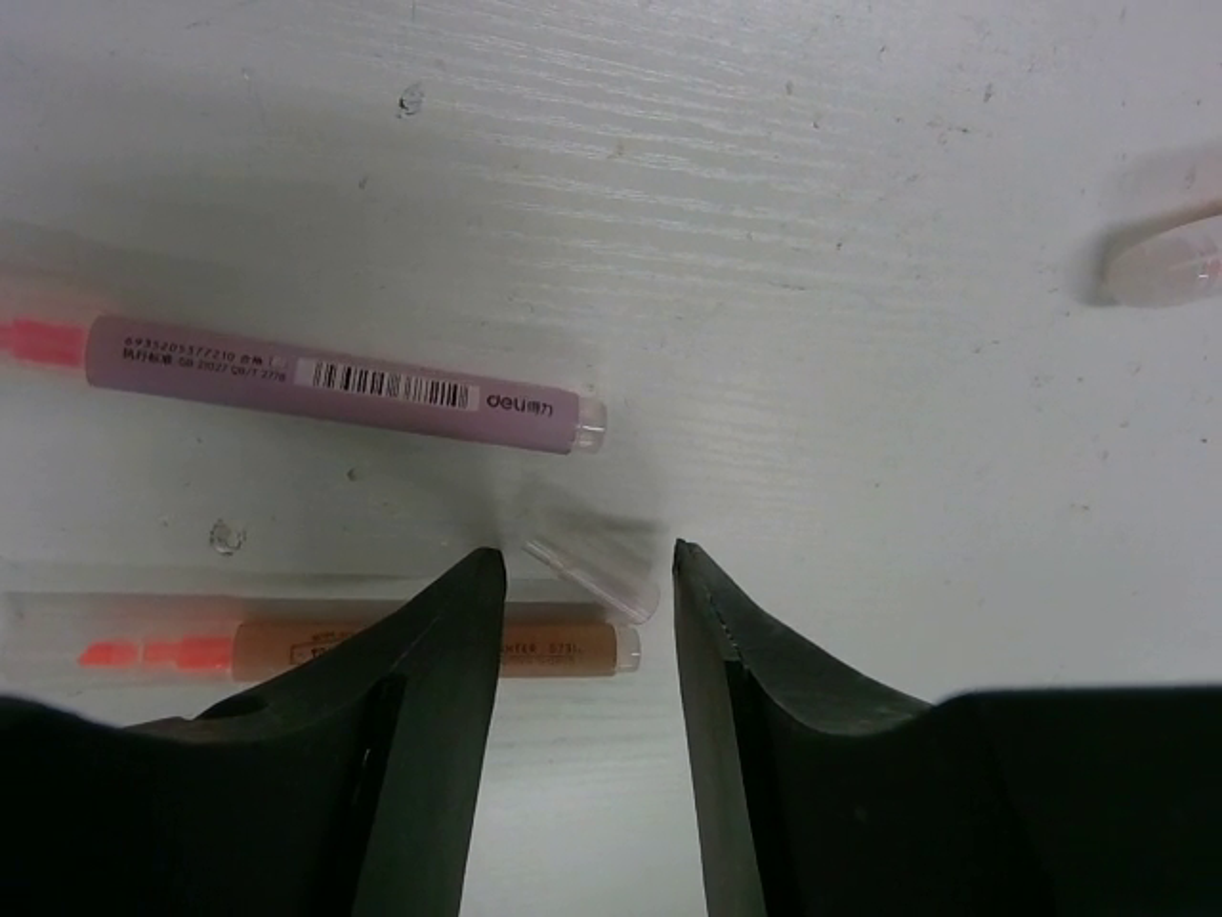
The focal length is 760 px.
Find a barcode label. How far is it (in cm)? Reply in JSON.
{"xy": [319, 373], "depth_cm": 11.9}
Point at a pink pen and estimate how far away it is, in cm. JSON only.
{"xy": [125, 354], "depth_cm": 11.2}
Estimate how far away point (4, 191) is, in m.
0.105
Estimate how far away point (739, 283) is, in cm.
13.4
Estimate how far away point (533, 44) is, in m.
0.110
